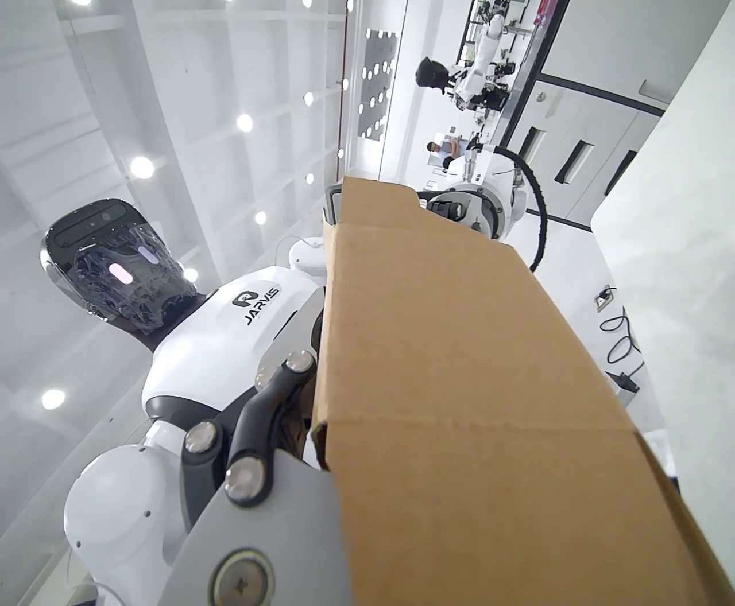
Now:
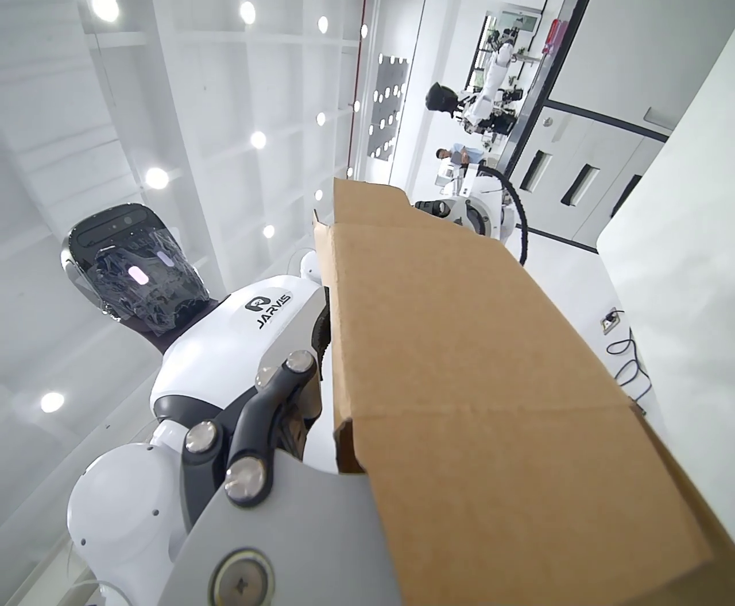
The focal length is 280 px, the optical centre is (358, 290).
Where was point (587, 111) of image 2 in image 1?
[581, 84]
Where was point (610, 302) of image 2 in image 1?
[603, 280]
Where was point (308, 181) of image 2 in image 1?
[298, 165]
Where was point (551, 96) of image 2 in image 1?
[544, 70]
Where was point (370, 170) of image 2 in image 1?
[361, 151]
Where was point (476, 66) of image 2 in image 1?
[467, 39]
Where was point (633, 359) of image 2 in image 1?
[626, 336]
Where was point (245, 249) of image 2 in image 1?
[237, 237]
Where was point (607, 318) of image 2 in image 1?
[601, 295]
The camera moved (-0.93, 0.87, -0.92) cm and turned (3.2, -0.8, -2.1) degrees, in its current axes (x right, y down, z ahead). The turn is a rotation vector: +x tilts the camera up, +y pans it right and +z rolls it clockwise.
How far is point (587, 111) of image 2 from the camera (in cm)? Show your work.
Same point in image 1: (581, 84)
Lens distortion: too large to triangulate
Depth ≈ 63.1 cm
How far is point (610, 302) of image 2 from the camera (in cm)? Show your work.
Same point in image 1: (603, 280)
Lens distortion: too large to triangulate
Depth ≈ 138.8 cm
